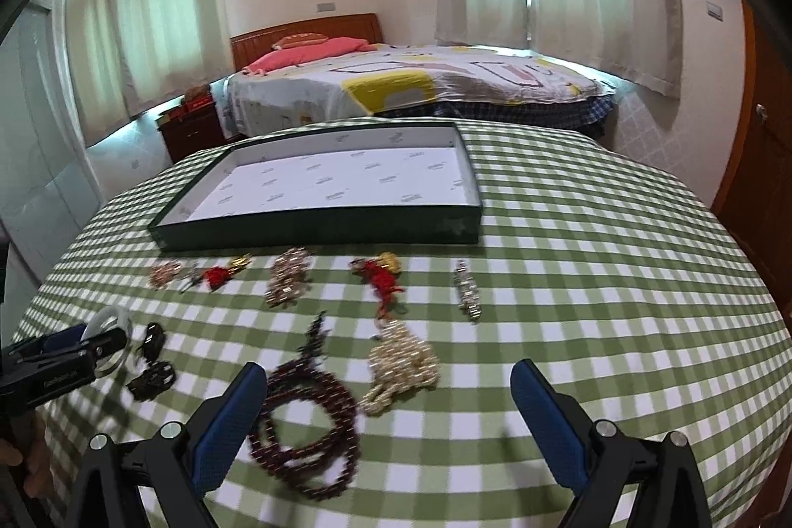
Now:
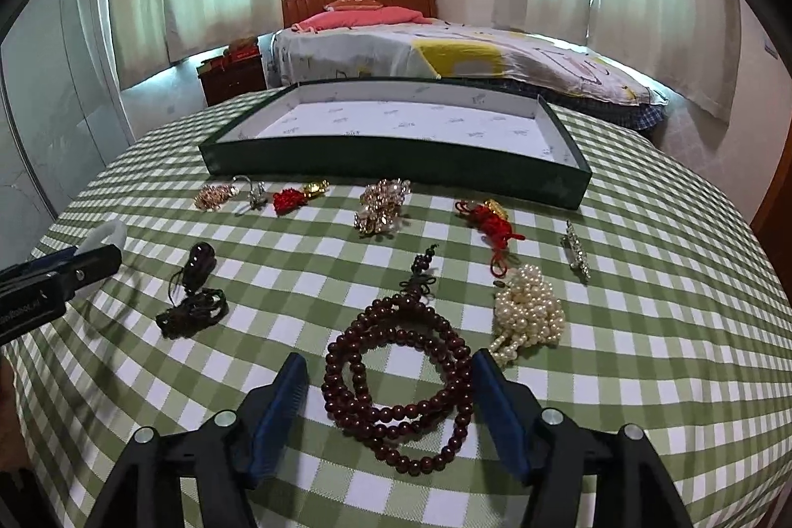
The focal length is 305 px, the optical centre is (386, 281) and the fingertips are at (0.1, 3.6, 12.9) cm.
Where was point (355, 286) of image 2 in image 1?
[264, 351]
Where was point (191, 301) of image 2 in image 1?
[150, 371]
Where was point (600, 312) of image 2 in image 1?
[489, 347]
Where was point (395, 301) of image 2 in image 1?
[293, 365]
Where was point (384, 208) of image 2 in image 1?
[286, 279]
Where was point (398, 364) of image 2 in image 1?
[296, 414]
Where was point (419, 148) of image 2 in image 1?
[322, 215]
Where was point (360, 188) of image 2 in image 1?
[275, 257]
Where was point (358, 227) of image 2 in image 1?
[267, 298]
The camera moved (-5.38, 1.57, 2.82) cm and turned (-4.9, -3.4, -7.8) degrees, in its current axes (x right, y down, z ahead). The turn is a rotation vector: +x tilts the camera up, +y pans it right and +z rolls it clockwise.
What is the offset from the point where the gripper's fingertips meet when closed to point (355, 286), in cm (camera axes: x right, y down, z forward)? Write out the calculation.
Match in image 1: (264, 351)
Lens distortion: too large to triangulate
Estimated depth ≈ 15.5 cm
Right of the camera = (x - centre x) × depth / focal length = (355 - 386) × 15.5 / 305 = -1.6 cm
Down from the camera = (y - centre y) × depth / focal length = (286 - 281) × 15.5 / 305 = 0.3 cm
From the fingertips = (right, down, depth) - fingertips = (-1.6, 0.3, 15.5) - (0.1, 3.6, 12.9) = (-1.7, -3.3, 2.6) cm
Between the fingers? no
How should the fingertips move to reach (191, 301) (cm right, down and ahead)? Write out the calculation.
Match in image 1: (150, 371)
Lens distortion: too large to triangulate
Estimated depth ≈ 14.1 cm
Right of the camera ≈ -10.6 cm
Down from the camera ≈ 1.0 cm
From the fingertips = (right, down, depth) - fingertips = (-10.6, 1.0, 14.1) - (0.1, 3.6, 12.9) = (-10.7, -2.6, 1.2) cm
Between the fingers? no
